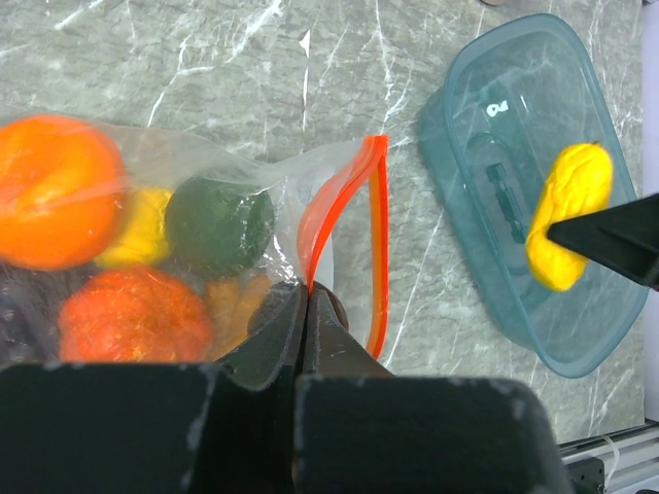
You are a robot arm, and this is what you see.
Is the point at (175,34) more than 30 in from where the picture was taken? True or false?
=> false
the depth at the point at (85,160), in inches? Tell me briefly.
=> Around 8.7 in.
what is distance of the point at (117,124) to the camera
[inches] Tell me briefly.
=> Close to 11.7 in.
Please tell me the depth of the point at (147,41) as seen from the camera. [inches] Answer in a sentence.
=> It's about 12.2 in away.
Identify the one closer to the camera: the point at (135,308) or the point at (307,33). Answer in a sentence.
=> That's the point at (135,308).
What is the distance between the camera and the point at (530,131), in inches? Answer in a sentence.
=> The camera is 20.3 in from the point at (530,131).
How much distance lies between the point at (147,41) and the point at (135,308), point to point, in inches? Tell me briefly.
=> Just about 8.6 in.
